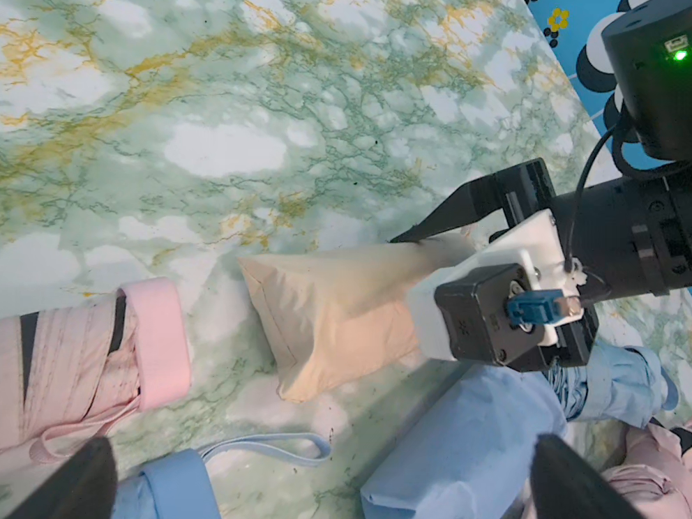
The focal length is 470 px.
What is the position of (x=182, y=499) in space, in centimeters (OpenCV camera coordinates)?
(-6.8, 9.1, 20.3)

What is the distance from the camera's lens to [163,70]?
291 mm

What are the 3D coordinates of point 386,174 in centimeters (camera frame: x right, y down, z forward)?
(3.2, -6.7, 38.1)

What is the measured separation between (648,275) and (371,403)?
16.3 cm

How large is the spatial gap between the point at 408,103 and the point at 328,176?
0.138 meters

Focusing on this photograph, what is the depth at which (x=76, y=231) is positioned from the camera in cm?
23.3

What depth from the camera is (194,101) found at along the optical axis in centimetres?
29.7

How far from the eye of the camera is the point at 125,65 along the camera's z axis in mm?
276

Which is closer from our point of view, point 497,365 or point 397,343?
point 497,365

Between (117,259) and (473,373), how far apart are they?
0.236 meters

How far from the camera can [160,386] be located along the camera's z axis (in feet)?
0.699

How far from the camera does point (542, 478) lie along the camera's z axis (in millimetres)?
101

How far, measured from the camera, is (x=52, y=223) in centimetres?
22.7

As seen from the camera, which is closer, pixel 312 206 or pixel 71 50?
pixel 71 50

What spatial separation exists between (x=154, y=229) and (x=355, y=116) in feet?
0.652

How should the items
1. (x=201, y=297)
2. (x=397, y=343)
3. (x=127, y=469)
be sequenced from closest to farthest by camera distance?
(x=127, y=469), (x=201, y=297), (x=397, y=343)

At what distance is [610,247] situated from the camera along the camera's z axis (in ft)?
0.775
